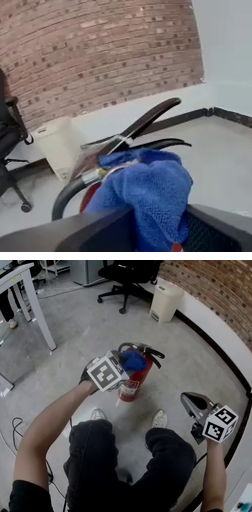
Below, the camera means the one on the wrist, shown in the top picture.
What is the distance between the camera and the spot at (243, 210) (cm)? about 37.8 cm
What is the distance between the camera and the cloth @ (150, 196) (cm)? about 7.4 cm
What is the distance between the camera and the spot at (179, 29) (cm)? about 117.4 cm
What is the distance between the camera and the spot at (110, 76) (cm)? about 124.7 cm
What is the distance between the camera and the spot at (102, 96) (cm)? about 128.6 cm
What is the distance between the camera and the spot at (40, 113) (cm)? about 126.1 cm
